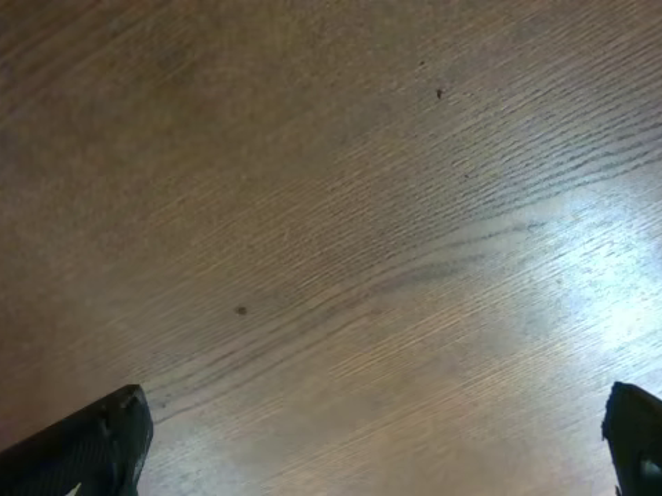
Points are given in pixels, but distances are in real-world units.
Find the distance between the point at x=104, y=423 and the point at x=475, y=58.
That's roughly 18.8 centimeters.
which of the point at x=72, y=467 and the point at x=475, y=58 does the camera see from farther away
Probably the point at x=475, y=58.
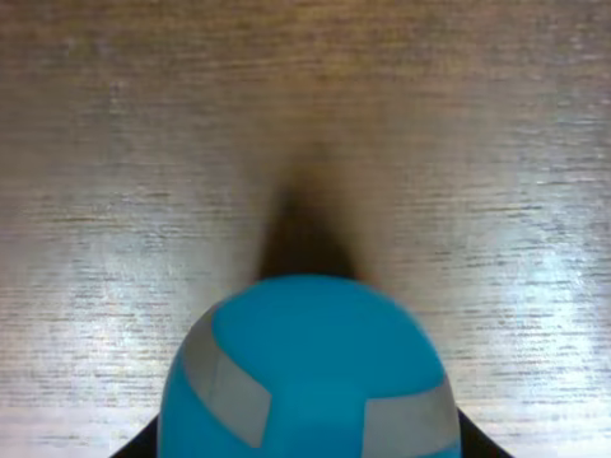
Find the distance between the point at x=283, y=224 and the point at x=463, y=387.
That's roughly 6.6 centimeters.
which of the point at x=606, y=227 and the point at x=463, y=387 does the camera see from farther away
Probably the point at x=463, y=387.
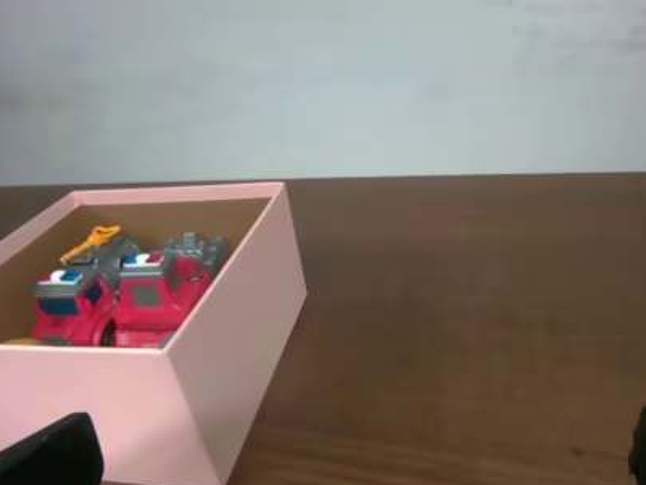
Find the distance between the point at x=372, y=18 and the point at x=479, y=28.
That's roughly 11.3 centimeters.
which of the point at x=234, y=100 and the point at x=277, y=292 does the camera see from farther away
Probably the point at x=234, y=100.
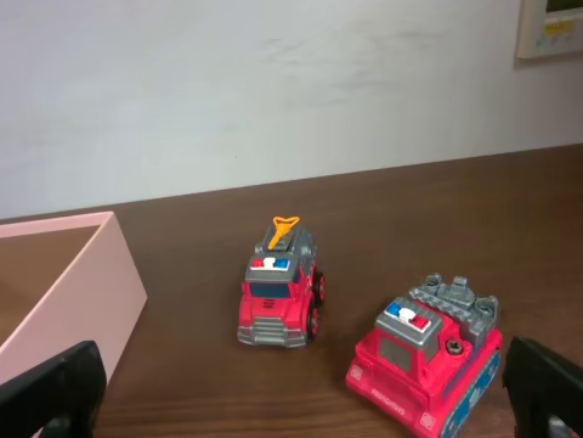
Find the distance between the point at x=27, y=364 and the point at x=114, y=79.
That's roughly 44.7 centimeters.
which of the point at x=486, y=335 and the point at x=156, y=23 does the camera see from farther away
Probably the point at x=156, y=23.
